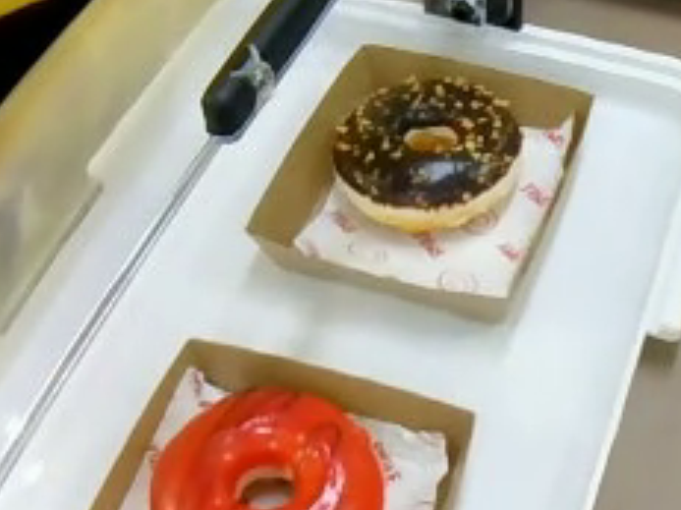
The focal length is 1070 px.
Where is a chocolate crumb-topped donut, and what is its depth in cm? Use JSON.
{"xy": [425, 154], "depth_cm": 51.8}
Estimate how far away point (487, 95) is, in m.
0.540
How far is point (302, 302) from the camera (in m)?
0.495
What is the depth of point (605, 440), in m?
0.439
